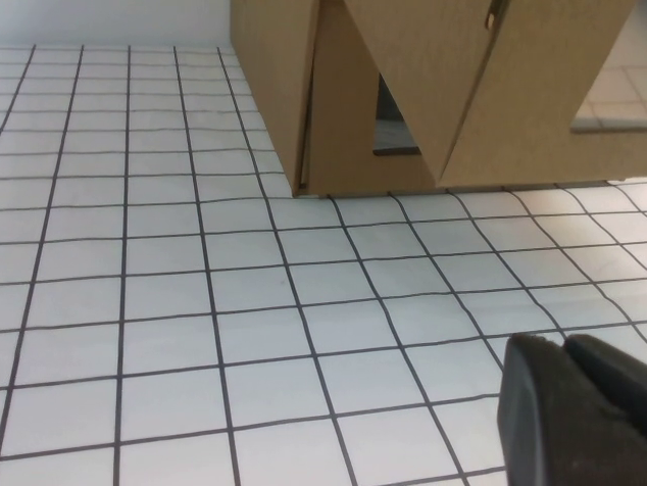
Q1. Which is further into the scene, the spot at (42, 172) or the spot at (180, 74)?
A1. Comparing the spot at (180, 74) and the spot at (42, 172), the more distant object is the spot at (180, 74).

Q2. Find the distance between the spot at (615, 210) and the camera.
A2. The spot at (615, 210) appears at a camera distance of 47.3 cm.

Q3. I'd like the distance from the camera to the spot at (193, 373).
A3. From the viewpoint of this photo, the spot at (193, 373) is 29.8 cm away.

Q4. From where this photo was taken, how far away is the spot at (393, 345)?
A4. The camera is separated from the spot at (393, 345) by 32.8 cm.

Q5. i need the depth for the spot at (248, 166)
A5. The camera is separated from the spot at (248, 166) by 47.2 cm.

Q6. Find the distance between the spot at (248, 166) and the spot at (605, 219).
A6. Measured point to point, the spot at (248, 166) and the spot at (605, 219) are 26.8 cm apart.

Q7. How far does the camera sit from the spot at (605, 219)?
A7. From the viewpoint of this photo, the spot at (605, 219) is 46.2 cm away.

